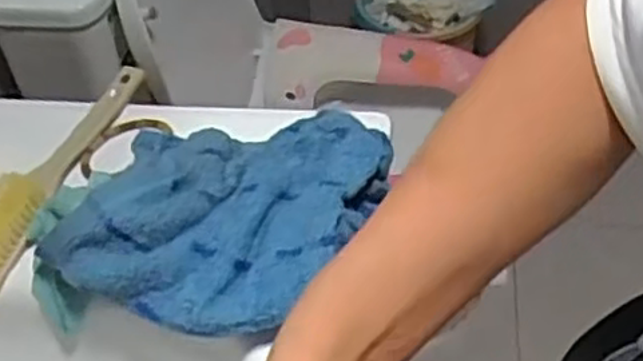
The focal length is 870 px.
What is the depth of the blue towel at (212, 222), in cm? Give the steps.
Edge pixels: (36, 240), (382, 200)
True size ≈ 24.1 cm
Size in the image = sqrt((382 - 36)^2 + (240 - 200)^2) = 348 px
Depth = focal length * true size / size in the image = 870 * 24.1 / 348 = 60.2 cm
